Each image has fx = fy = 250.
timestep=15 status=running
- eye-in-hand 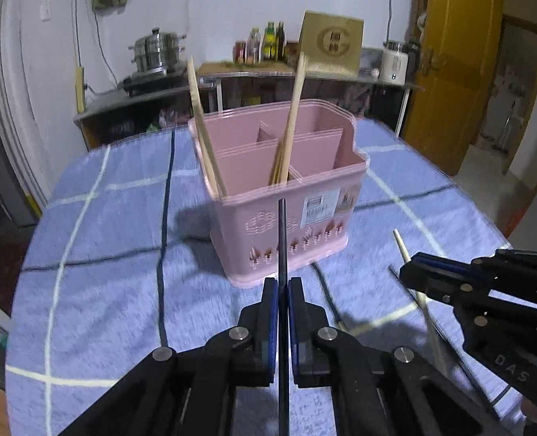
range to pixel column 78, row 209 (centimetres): 32.5
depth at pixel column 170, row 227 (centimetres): 29.5
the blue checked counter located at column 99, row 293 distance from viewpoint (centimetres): 21.9
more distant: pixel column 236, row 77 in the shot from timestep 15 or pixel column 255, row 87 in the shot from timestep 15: pixel column 255, row 87 in the shot from timestep 15
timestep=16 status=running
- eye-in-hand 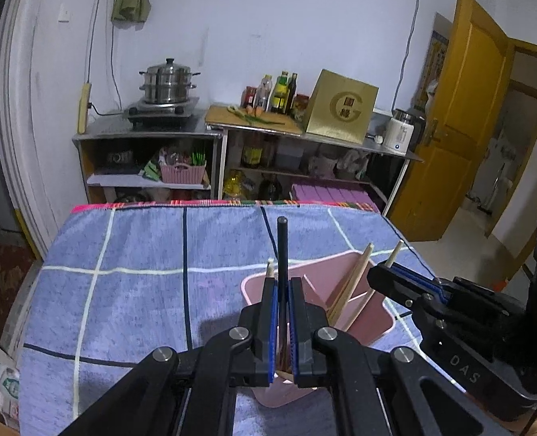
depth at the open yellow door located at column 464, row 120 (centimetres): 116.1
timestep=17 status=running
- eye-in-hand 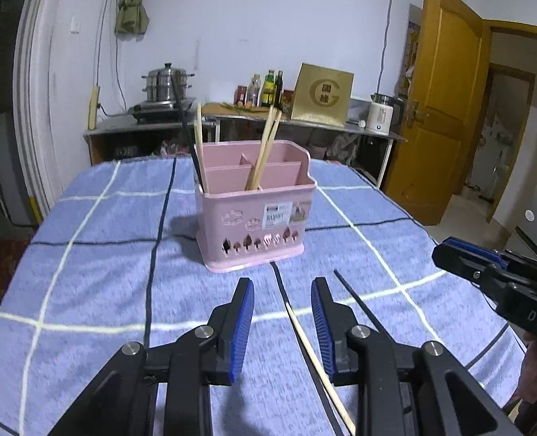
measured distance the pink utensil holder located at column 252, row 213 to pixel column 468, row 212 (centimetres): 315.9
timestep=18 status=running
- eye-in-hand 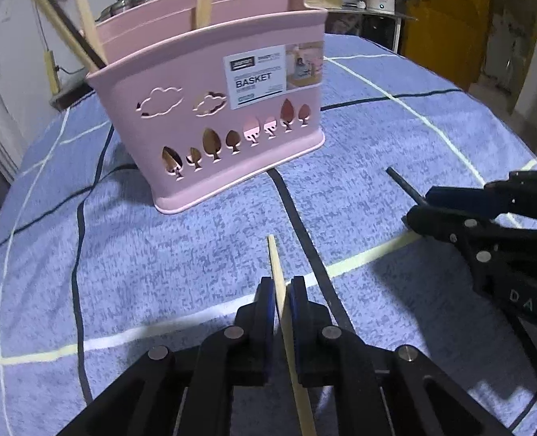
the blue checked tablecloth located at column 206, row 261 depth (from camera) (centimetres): 14.0
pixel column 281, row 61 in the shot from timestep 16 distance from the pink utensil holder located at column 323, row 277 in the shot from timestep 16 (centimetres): 137.9
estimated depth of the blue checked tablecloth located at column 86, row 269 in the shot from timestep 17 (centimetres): 26.9
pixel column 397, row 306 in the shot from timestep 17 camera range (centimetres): 27.7
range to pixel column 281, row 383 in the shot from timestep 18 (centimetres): 9.7
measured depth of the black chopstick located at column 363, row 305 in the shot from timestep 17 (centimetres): 27.6
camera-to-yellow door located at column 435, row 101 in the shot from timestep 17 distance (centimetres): 124.0
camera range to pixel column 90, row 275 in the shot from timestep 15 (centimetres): 23.6
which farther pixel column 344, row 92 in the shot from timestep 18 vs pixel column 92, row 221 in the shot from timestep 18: pixel column 344, row 92 in the shot from timestep 18
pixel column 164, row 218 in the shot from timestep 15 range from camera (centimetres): 30.7
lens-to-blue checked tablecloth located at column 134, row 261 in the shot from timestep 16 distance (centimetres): 36.4
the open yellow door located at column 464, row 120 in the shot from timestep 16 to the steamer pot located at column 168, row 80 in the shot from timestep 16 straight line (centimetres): 177.6
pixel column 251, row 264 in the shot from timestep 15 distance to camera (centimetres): 22.6
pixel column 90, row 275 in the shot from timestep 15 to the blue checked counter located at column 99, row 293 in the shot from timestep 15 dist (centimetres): 3.6
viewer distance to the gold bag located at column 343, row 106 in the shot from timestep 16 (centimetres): 100.7
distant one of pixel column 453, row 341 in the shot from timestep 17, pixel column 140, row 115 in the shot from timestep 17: pixel column 140, row 115 in the shot from timestep 17
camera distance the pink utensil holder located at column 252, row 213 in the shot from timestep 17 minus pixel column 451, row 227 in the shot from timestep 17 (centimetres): -160.6
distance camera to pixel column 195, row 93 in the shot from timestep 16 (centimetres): 127.9
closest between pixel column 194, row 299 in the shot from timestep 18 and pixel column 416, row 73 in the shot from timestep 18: pixel column 194, row 299 in the shot from timestep 18
